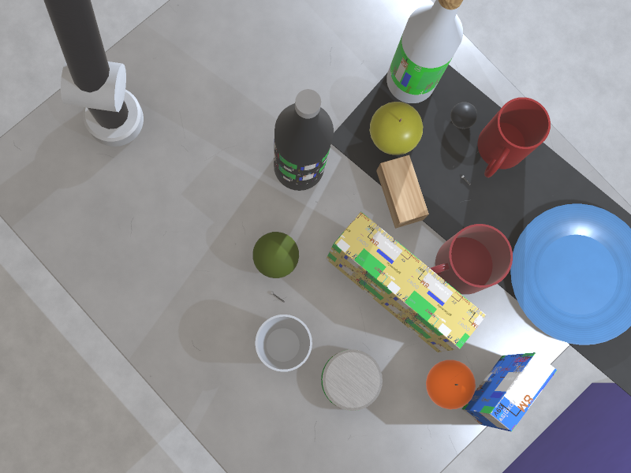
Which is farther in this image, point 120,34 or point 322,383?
point 120,34

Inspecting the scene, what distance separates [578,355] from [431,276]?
117.9 centimetres

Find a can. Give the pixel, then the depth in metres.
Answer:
[352,380], 1.187 metres

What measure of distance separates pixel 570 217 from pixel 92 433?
4.277 feet

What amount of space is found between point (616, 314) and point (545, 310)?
10.6 centimetres

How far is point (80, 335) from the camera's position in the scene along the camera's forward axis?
2077mm

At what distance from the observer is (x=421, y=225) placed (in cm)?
126.4

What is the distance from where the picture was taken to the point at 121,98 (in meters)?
1.12

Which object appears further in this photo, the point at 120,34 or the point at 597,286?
the point at 120,34

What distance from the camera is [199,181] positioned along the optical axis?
125.7cm

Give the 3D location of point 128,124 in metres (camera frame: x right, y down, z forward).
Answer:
(-0.272, -0.163, 1.230)

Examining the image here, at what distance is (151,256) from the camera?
1235 millimetres

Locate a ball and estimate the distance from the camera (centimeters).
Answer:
[275, 255], 117.8 centimeters

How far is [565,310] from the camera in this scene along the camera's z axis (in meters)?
1.25

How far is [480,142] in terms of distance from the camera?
49.92 inches

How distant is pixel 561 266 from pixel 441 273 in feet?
0.61

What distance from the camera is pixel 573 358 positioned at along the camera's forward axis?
6.998 ft

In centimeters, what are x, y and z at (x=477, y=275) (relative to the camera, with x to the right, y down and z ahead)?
(23.9, 5.8, 125.0)

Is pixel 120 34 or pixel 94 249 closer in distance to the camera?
pixel 94 249
